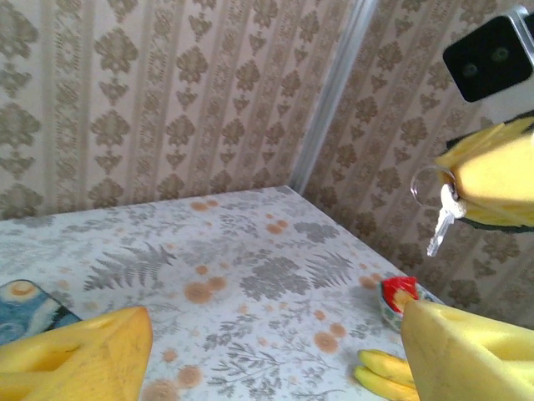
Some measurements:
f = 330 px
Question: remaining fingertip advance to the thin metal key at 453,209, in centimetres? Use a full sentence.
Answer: The approach-axis offset between the TCP and the thin metal key at 453,209 is 7.0 cm.

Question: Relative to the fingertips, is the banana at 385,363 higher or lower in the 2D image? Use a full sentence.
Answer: The banana at 385,363 is lower in the 2D image.

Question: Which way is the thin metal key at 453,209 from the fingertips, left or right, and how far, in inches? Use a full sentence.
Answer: The left/right displacement of the thin metal key at 453,209 relative to the tool tip is 3.4 in to the right.

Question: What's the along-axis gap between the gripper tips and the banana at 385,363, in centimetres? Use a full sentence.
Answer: Projected onto the approach axis, the distance from the fingertips to the banana at 385,363 comes to 23.4 cm.

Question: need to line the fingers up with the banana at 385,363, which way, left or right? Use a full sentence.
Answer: To center on the banana at 385,363, the arm must translate right.

